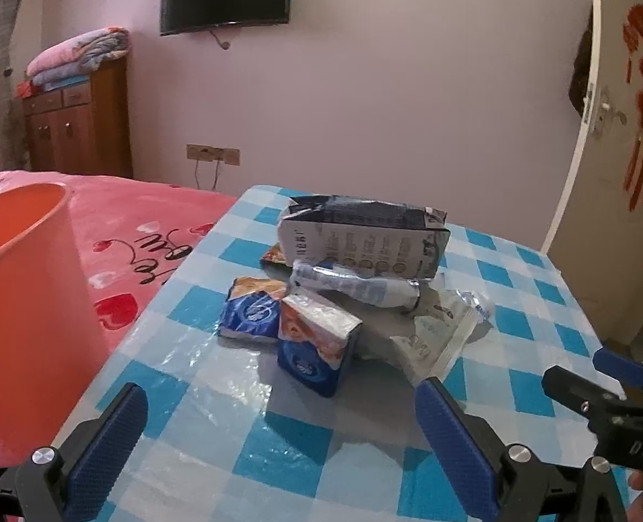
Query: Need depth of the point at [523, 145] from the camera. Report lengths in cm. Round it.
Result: 125 centimeters.
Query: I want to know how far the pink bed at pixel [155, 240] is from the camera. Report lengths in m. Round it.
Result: 0.60 meters.
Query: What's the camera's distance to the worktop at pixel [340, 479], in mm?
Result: 186 millimeters.
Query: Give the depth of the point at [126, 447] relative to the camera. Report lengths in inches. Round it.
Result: 3 inches.
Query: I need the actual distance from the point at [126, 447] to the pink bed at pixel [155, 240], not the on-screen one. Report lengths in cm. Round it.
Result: 60 centimeters.
